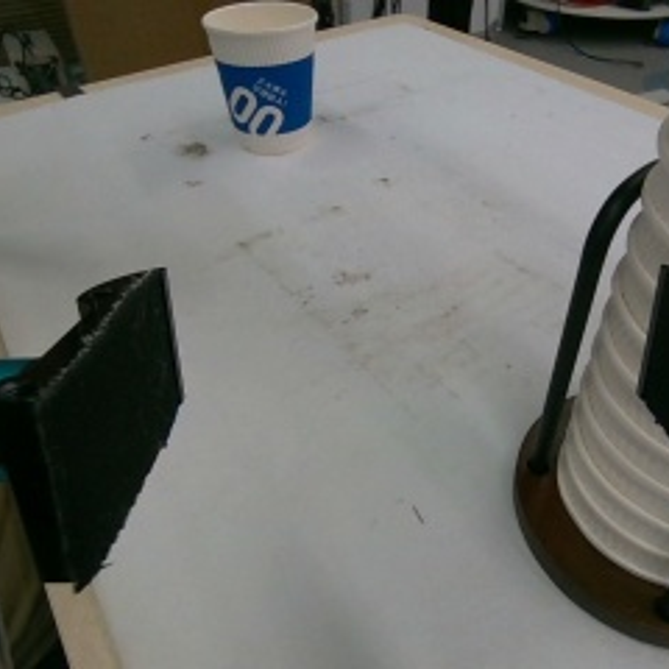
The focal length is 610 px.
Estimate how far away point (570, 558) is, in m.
0.210
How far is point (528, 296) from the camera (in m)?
0.333
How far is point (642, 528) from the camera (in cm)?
19.0
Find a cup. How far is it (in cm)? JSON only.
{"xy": [257, 32], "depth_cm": 39.7}
